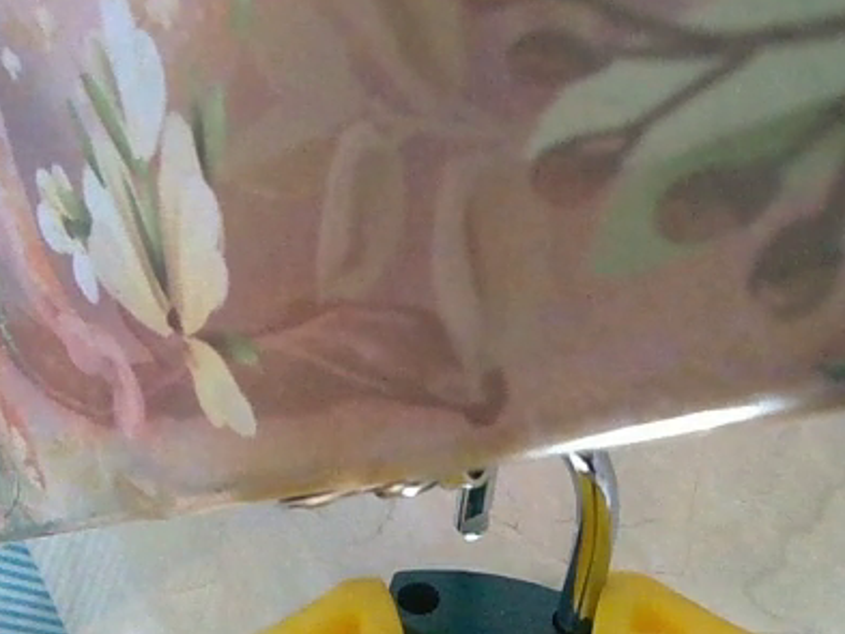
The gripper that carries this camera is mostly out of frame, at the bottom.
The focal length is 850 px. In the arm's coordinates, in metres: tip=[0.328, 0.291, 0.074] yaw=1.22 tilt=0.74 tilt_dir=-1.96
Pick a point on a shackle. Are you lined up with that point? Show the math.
Shackle: pixel (592, 534)
Going straight down, the gripper lands at: (757, 407)
Error right in the image ≈ 0.009 m (as if seen from straight overhead; perspective puts the point's pixel left of the landing spot)
Error up in the image ≈ 0.016 m (as if seen from straight overhead; perspective puts the point's pixel below the landing spot)
Image right, in the arm's axes = (cos(yaw), sin(yaw)) = (cos(1.22), sin(1.22)) = (0.344, 0.939)
Image up, in the arm's axes = (-sin(yaw), cos(yaw)) = (-0.939, 0.344)
Move = error right × image right + error up × image up = 0.009 × (0.344, 0.939) + 0.016 × (-0.939, 0.344) = (-0.012, 0.014) m
Goal = tip + move = (0.328, 0.291) + (-0.012, 0.014) = (0.316, 0.305) m
Distance to move = √((-0.012)² + 0.014²) = 0.018 m
Lined up (within 0.02 m)? 0.018 < 0.02, so yes
